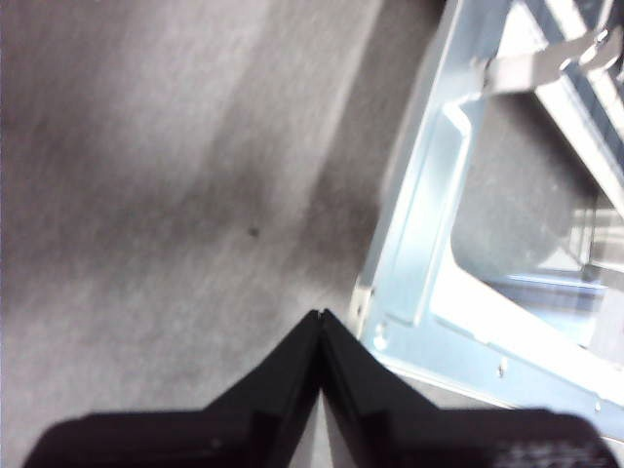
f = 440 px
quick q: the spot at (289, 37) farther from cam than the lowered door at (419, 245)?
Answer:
Yes
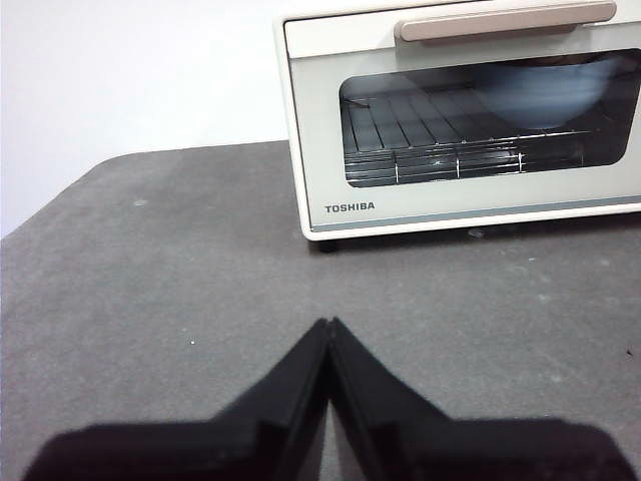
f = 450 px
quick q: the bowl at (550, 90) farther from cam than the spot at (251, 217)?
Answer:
No
